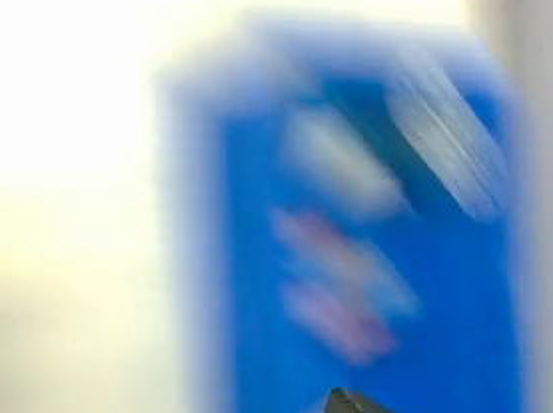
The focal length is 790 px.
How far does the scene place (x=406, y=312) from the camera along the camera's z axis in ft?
1.819

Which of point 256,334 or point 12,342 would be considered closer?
point 12,342

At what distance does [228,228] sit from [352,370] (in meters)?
0.155

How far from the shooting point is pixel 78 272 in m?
0.396

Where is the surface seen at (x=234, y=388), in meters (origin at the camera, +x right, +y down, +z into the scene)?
(-0.023, 0.099, 0.425)

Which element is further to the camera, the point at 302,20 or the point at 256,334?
the point at 302,20

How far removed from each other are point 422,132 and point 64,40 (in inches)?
8.16

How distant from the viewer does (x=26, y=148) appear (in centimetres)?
38.6

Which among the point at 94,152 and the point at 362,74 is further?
the point at 362,74

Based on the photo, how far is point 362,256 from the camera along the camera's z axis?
1.728 ft

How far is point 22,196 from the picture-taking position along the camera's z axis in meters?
0.380

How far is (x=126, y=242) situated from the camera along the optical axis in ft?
1.375

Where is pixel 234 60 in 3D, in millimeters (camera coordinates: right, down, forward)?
(-27, -86, 487)

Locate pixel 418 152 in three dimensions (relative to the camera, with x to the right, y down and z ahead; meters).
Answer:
(0.080, -0.030, 0.484)

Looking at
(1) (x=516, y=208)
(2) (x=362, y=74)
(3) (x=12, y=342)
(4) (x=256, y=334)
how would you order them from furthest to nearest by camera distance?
(1) (x=516, y=208), (2) (x=362, y=74), (4) (x=256, y=334), (3) (x=12, y=342)

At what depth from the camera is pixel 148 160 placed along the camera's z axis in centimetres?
43.5

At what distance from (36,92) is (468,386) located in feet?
1.093

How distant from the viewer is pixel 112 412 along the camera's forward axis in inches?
15.75

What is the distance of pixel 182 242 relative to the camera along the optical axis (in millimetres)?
445

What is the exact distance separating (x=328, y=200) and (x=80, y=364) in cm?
18.3

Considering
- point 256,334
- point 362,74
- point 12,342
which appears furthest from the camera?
point 362,74

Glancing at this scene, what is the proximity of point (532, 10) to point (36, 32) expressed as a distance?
42.8cm

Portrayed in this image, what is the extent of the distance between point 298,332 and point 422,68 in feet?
0.605
